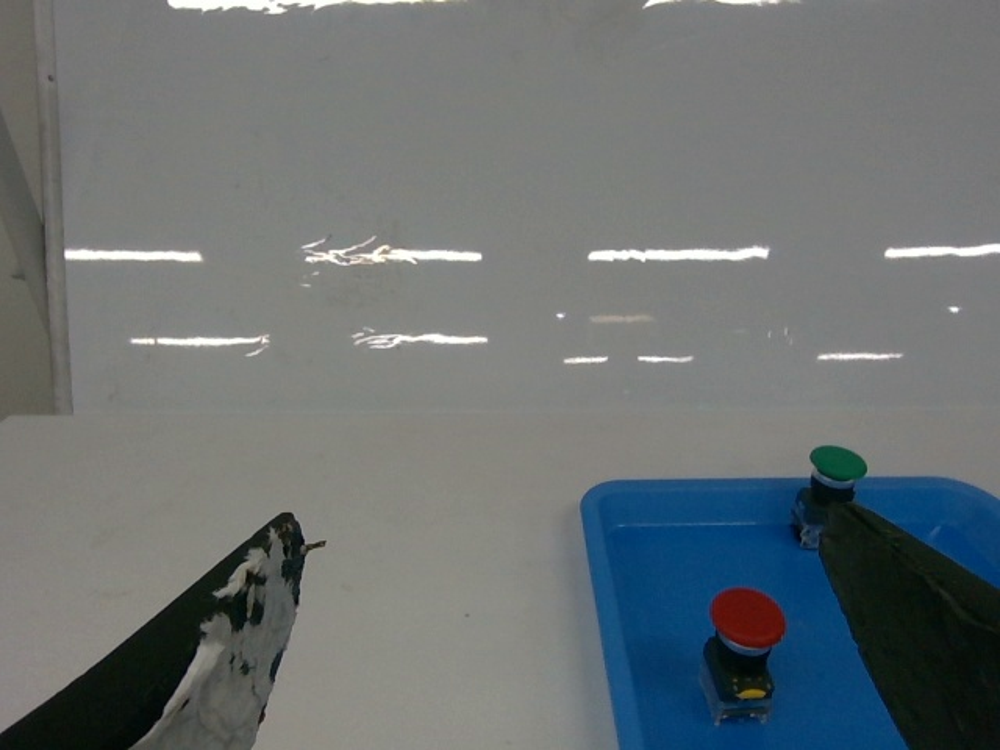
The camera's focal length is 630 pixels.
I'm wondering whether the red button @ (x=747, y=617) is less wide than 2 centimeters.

no

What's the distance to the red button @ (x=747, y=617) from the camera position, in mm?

roughly 328 millimeters

